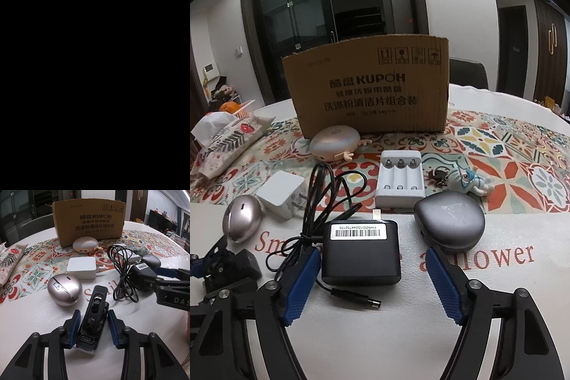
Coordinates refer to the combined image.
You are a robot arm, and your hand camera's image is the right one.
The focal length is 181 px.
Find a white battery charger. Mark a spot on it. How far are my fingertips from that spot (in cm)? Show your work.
Where the fingertips would meet: at (374, 251), depth ≈ 12.9 cm
White battery charger: at (401, 181), depth ≈ 18.0 cm
Forward = object depth − fingertip depth = 18.0 − 12.9 = 5.1 cm
Right of the fingertips ≈ 2.8 cm
Down from the fingertips ≈ -5.6 cm
Straight-line distance = √(forward² + right² + down²) = √(5.1² + 2.8² + (-5.6)²) = 8.1 cm
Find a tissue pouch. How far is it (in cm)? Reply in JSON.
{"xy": [230, 143], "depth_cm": 27.2}
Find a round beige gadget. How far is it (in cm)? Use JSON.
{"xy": [335, 142], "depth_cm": 21.2}
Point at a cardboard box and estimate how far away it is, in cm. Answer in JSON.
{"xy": [367, 96], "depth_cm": 22.3}
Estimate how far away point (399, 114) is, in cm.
24.0
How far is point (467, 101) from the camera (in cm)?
37.2
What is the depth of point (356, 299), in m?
0.111
